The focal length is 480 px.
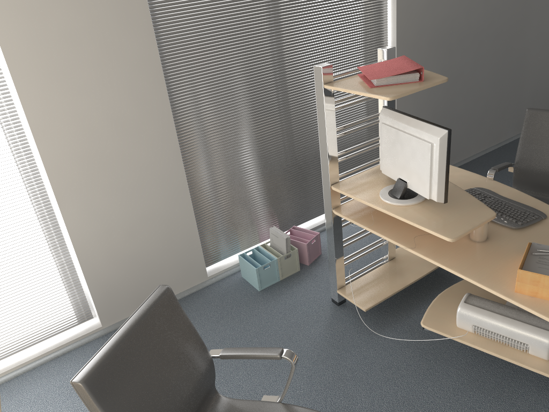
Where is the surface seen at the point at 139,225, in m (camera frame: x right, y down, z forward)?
(-0.88, 0.12, 3.09)

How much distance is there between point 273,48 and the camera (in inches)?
130

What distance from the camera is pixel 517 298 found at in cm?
196

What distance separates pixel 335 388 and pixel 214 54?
2.15m

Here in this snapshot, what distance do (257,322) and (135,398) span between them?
1.61 m

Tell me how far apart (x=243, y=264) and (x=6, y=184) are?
1605 millimetres

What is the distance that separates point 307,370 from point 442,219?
3.76ft

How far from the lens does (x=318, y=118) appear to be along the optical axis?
2625 millimetres

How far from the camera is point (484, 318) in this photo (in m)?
2.32

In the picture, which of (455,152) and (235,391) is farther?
(455,152)

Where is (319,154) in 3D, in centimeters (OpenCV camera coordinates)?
(36, -42, 387)

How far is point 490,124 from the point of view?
16.4ft

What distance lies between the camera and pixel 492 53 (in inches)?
182

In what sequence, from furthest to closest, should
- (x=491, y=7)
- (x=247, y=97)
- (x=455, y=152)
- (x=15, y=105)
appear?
1. (x=455, y=152)
2. (x=491, y=7)
3. (x=247, y=97)
4. (x=15, y=105)

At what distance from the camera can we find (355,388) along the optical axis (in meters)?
2.55

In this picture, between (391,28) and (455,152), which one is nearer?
(391,28)

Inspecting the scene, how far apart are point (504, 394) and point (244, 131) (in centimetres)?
226

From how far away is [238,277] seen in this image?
141 inches

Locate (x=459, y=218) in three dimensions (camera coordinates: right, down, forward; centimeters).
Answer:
(88, 6, 226)

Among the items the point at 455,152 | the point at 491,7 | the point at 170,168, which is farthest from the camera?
the point at 455,152

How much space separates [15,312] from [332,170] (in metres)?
2.10

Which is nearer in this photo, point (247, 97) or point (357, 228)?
point (247, 97)

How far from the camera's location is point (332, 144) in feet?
8.72
